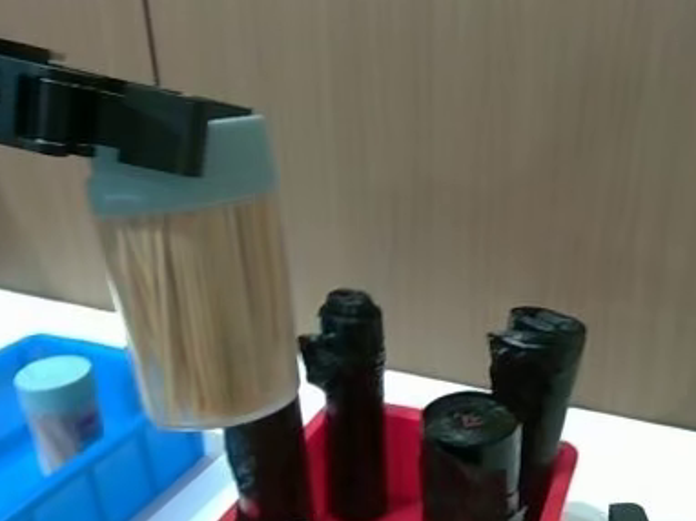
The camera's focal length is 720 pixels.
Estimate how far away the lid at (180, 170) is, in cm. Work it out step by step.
Actual size ≈ 4.6 cm
Endpoints: (89, 192), (269, 149)
Size in pixels = √((269 − 89)² + (192 − 149)²) = 185 px
Distance = focal length × actual size / size in pixels = 720 × 4.6 / 185 = 17.9 cm
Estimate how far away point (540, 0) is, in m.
0.522
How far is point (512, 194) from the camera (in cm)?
58.6
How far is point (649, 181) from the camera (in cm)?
54.5
